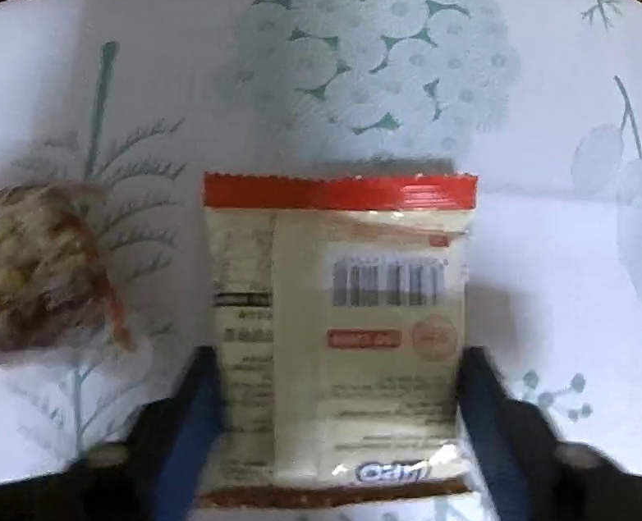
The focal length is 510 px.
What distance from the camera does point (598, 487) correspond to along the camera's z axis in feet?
0.210

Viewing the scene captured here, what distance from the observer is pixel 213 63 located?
5.46 inches

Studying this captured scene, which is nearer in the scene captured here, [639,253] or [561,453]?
[561,453]

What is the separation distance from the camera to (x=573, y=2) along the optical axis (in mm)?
137

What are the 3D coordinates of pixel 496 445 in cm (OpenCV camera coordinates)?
(3.2, 3.5, 8.5)

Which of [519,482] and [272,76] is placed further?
[272,76]

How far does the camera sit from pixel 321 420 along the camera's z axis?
4.29 inches

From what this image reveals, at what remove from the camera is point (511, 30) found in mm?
137

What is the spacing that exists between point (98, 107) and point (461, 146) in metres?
0.109

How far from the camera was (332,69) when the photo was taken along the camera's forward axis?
137mm

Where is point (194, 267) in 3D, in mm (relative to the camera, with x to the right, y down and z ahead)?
(-34, 2, 131)

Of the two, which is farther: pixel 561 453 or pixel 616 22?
pixel 616 22

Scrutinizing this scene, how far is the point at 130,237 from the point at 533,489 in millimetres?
116

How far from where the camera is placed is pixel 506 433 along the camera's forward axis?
8.2 cm

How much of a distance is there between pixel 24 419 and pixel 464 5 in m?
0.187

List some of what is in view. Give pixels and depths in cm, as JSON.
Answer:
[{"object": "table", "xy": [626, 74], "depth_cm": 13.4}, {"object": "cream packet", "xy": [339, 312], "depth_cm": 11.4}]

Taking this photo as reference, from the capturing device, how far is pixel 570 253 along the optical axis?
5.03 inches

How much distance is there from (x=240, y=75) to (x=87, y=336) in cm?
8.6
